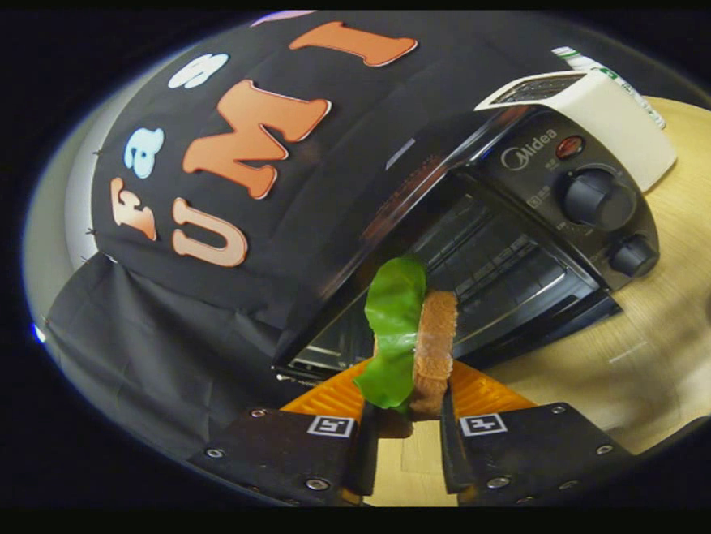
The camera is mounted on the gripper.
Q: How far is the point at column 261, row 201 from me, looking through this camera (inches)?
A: 28.4 in.
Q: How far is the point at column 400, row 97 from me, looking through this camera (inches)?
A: 19.2 in.
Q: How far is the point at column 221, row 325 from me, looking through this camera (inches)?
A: 43.8 in.
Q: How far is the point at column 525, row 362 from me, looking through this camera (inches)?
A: 7.5 in.
